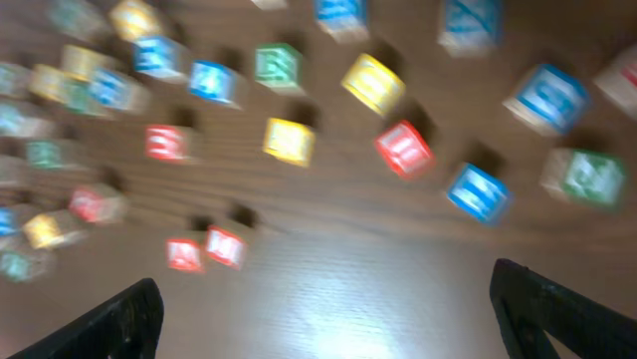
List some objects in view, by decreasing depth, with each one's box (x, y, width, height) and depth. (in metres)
1. yellow block: [24, 214, 39, 35], 0.347 m
2. green block: [27, 141, 37, 29], 0.338 m
3. yellow block: [29, 64, 37, 38], 0.327 m
4. yellow block: [62, 45, 46, 37], 0.315 m
5. blue block: [90, 69, 39, 40], 0.309 m
6. red block: [166, 238, 39, 35], 0.305 m
7. yellow block: [110, 0, 52, 42], 0.296 m
8. blue block: [134, 36, 46, 42], 0.292 m
9. blue block: [190, 61, 46, 43], 0.281 m
10. yellow block: [263, 118, 52, 49], 0.267 m
11. green block: [255, 44, 46, 46], 0.265 m
12. yellow block: [341, 54, 64, 62], 0.247 m
13. red block: [375, 121, 59, 59], 0.246 m
14. blue block: [447, 164, 64, 59], 0.235 m
15. blue block: [445, 0, 57, 46], 0.226 m
16. blue block: [516, 65, 74, 70], 0.217 m
17. green block: [562, 150, 64, 55], 0.217 m

